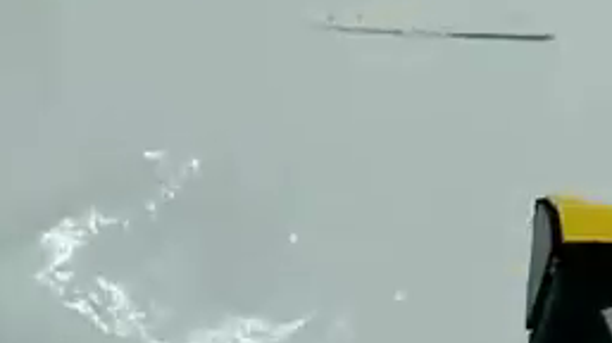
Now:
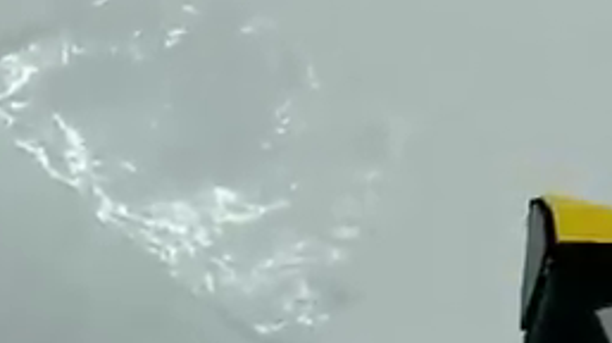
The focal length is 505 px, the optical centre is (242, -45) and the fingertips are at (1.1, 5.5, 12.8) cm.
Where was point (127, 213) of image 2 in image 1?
out of view
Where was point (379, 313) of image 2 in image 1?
out of view
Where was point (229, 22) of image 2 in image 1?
[231, 174]
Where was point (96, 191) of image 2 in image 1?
[143, 337]
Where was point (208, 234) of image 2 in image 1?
out of view
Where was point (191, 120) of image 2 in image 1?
[212, 267]
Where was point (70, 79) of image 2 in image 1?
[103, 247]
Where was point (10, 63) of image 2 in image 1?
[52, 239]
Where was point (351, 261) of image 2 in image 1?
out of view
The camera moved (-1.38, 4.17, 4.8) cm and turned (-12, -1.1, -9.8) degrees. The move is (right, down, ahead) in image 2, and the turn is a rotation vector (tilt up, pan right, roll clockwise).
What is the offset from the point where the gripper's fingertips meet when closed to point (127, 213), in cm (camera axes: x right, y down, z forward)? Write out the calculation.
Same point in image 1: out of view, so can't triangulate
Estimated depth: about 19.5 cm
Right of the camera: about -5.0 cm
Down from the camera: about 11.2 cm
Offset = (right, down, depth) - fingertips = (-5.0, 11.2, 19.5) - (1.1, 5.5, 12.8) = (-6.1, 5.7, 6.7) cm
Is that point where the fingertips would close? no
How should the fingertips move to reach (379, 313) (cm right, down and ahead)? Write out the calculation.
Same point in image 1: out of view, so can't triangulate
Estimated depth: about 15.4 cm
Right of the camera: about 5.3 cm
Down from the camera: about 13.9 cm
Offset = (right, down, depth) - fingertips = (5.3, 13.9, 15.4) - (1.1, 5.5, 12.8) = (4.2, 8.4, 2.6) cm
Is that point where the fingertips would close? no
